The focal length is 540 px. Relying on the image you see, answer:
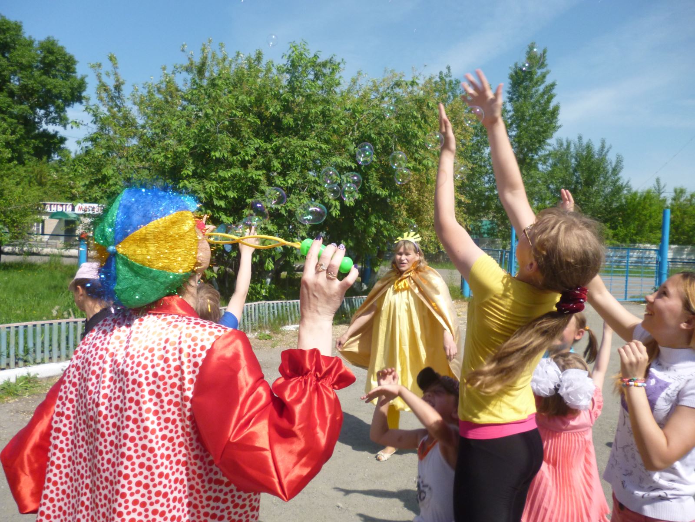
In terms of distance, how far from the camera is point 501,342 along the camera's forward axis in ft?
5.82

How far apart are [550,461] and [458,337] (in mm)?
2117

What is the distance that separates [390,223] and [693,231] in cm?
3264

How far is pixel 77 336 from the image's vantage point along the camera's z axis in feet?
23.3

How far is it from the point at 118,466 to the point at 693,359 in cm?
196

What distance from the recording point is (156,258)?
136cm

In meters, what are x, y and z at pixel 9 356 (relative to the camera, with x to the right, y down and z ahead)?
(-3.93, 1.12, 6.33)

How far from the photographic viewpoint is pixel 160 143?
10242 millimetres

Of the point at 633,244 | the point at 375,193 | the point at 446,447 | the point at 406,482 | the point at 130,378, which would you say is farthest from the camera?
the point at 633,244

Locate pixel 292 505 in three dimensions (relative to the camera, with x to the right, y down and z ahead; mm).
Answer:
(-383, 1689, 3756)

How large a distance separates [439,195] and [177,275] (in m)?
0.97

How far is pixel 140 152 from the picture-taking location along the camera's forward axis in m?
11.3

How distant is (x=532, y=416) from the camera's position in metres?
1.88

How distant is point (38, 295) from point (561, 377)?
35.0 feet

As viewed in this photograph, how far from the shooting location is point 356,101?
11766 millimetres

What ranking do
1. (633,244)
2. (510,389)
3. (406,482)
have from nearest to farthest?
1. (510,389)
2. (406,482)
3. (633,244)

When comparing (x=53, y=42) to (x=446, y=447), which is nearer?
(x=446, y=447)

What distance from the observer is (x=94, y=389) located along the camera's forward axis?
1.36 meters

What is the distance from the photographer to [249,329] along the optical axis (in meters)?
9.44

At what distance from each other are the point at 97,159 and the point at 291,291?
506 centimetres

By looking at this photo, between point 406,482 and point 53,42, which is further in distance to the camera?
point 53,42

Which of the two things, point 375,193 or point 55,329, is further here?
point 375,193

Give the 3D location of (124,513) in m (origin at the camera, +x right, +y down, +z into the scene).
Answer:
(-0.53, 0.60, 1.29)
